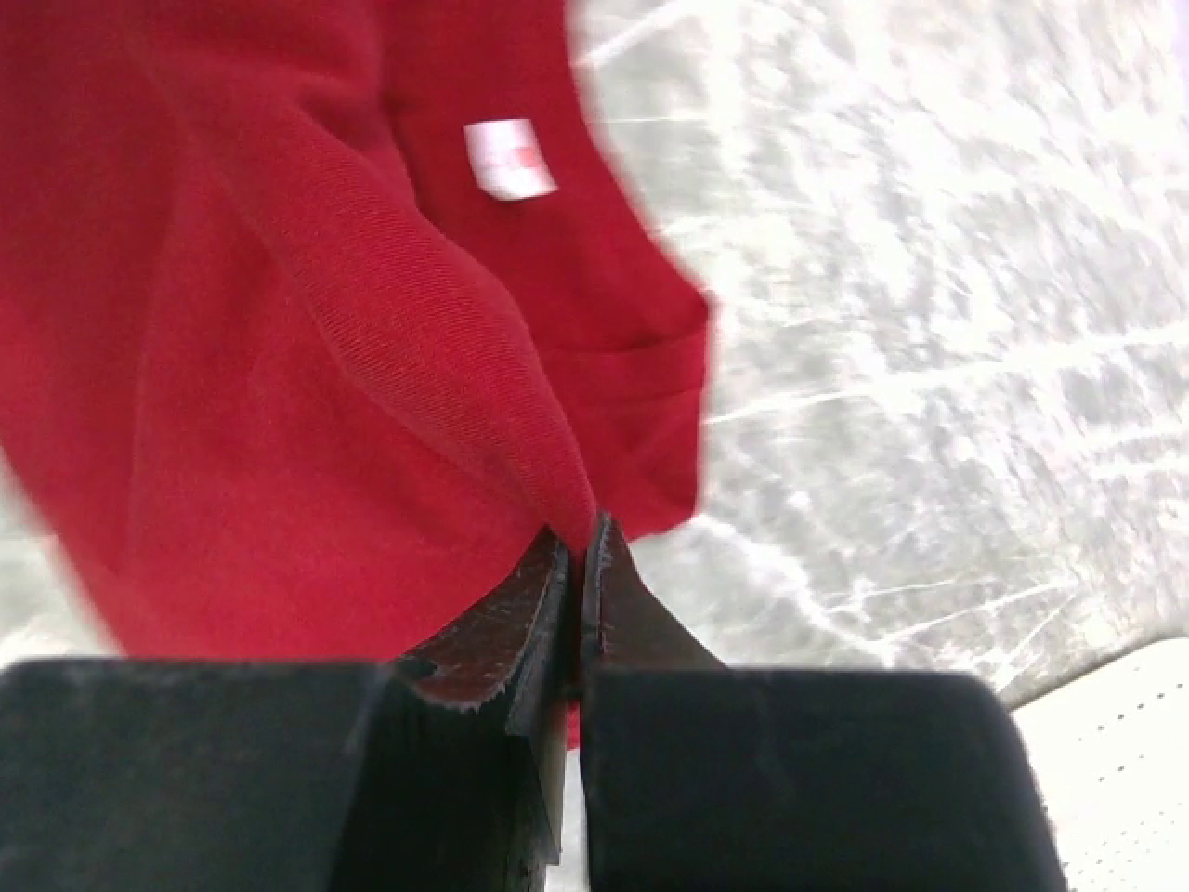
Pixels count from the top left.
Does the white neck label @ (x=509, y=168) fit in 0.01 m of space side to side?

No.

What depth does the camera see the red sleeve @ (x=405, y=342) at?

Roughly 0.154 m.

